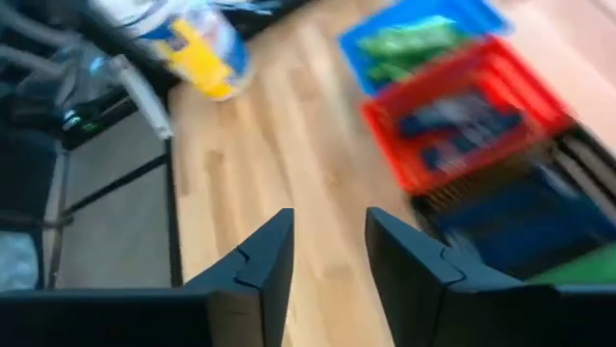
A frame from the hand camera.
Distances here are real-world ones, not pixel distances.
straight-line distance the spot at [221, 238] to the spot at [123, 174] ... 83.8 inches
the spot at [221, 238] distance from viewpoint ... 17.3 inches
deeper object, the spot at [123, 174] vs the spot at [97, 110] ... the spot at [123, 174]
the spot at [111, 205] distance to camera ... 83.4 inches
distance from camera to the spot at [327, 235] ... 14.5 inches
distance from camera to the spot at [251, 18] ... 22.6 inches
the spot at [84, 158] depth (from camera) ... 98.5 inches
